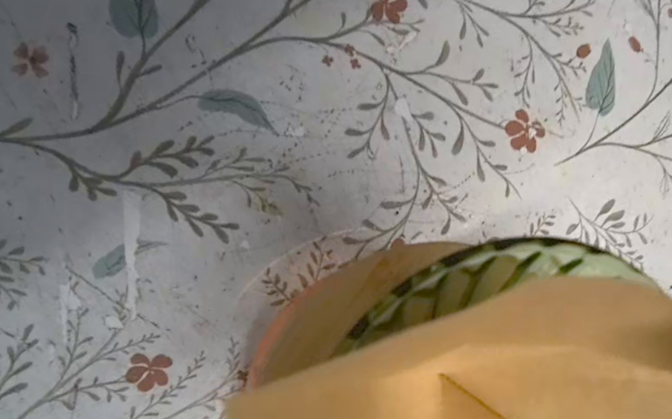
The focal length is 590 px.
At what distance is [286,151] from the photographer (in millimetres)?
251

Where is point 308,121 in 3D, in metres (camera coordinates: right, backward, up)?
(-0.008, -0.254, 0.030)

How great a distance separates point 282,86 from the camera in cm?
25.3

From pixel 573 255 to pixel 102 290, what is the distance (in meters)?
0.183

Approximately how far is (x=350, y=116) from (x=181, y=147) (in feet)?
0.208

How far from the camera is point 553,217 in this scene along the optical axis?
26.9 centimetres

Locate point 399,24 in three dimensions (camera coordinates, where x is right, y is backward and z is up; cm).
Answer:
(2.9, -26.4, 7.0)

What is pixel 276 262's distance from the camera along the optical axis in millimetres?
247

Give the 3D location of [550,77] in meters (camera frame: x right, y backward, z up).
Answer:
(0.100, -0.275, 0.058)

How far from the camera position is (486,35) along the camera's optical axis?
0.271 m

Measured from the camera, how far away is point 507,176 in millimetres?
267

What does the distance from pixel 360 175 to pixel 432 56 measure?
5.8cm

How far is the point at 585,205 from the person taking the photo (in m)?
0.273

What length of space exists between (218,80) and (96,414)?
0.121 metres

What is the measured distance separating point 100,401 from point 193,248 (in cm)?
6.0

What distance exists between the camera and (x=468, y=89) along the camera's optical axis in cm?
26.7

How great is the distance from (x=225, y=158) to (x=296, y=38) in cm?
5.2

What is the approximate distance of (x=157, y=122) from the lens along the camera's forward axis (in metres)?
0.245
